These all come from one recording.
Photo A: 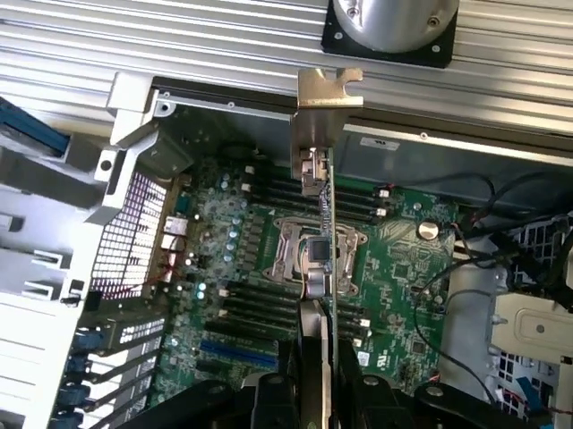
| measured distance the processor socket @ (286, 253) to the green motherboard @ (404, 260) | 12.5 cm |
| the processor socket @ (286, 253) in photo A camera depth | 37.8 cm |
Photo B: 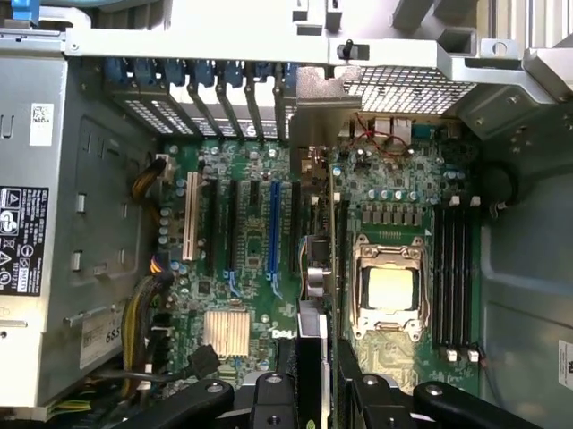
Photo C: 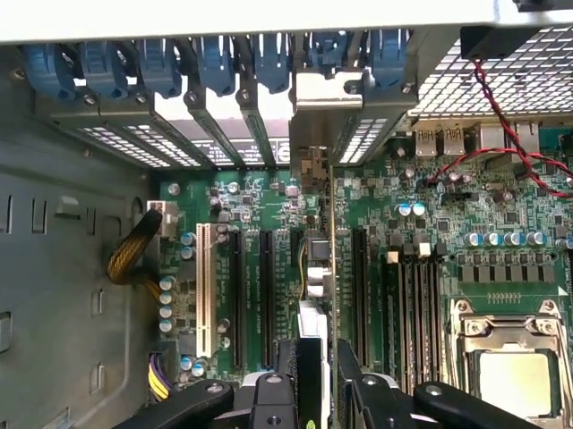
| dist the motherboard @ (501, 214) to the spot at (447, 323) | 8.2 cm |
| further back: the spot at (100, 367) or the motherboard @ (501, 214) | the motherboard @ (501, 214) |
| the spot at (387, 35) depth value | 11.6 cm |
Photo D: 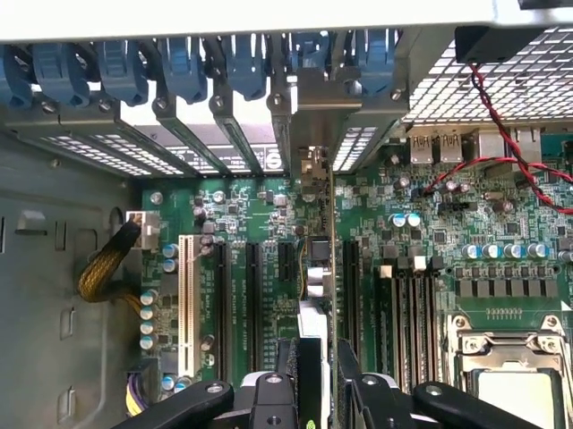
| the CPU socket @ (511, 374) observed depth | 21.0 cm |
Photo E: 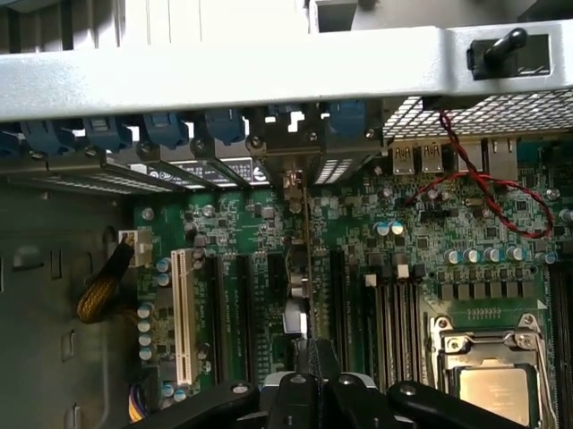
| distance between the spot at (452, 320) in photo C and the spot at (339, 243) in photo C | 8.8 cm |
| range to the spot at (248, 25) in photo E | 25.6 cm |
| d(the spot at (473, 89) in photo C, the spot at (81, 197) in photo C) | 19.7 cm |
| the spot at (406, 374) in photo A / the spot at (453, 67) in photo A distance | 36.1 cm |
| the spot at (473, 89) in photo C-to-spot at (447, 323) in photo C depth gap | 6.3 cm |
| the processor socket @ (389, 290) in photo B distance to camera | 34.1 cm |
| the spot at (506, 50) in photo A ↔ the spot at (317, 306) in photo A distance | 45.4 cm |
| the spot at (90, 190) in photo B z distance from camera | 24.5 cm |
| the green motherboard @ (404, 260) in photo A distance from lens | 37.3 cm |
